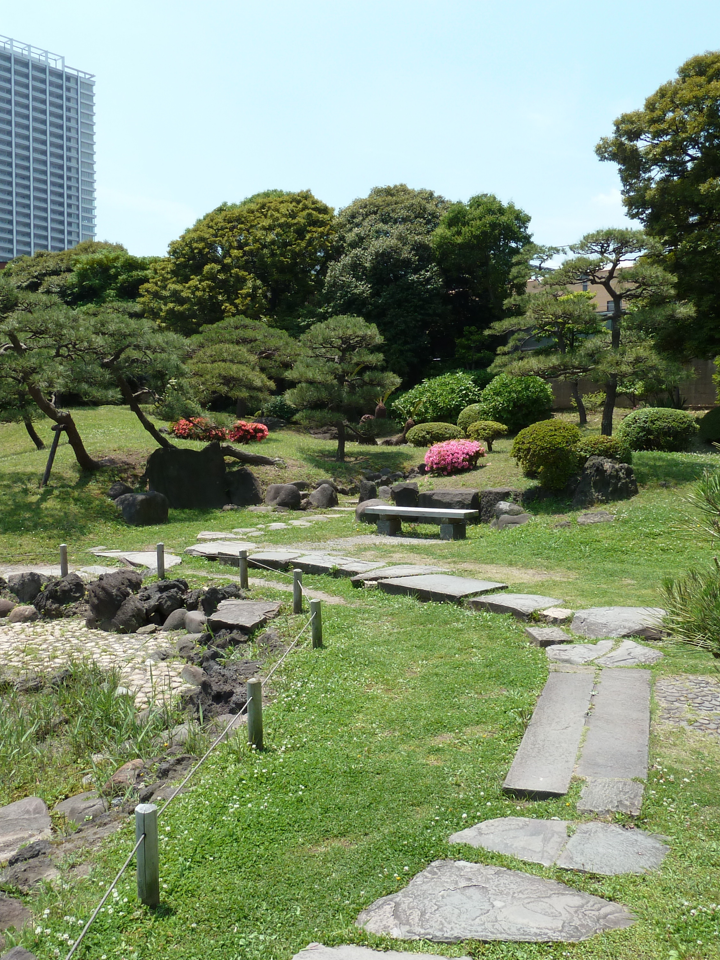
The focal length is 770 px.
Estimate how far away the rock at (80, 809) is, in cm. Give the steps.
Opposite edges: (59, 813), (98, 793)
Real size ≈ 27.1 cm
Apparent size = sqrt((98 - 59)^2 + (813 - 793)^2) = 44 px
Distance = focal length * real size / apparent size = 770 * 27.1 / 44 = 474.2 cm
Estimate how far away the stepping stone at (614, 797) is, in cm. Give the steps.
Opposite edges: (580, 794), (642, 798)
Real size ≈ 33.1 cm
Apparent size = sqrt((642 - 580)^2 + (798 - 794)^2) = 62 px
Distance = focal length * real size / apparent size = 770 * 33.1 / 62 = 411.1 cm
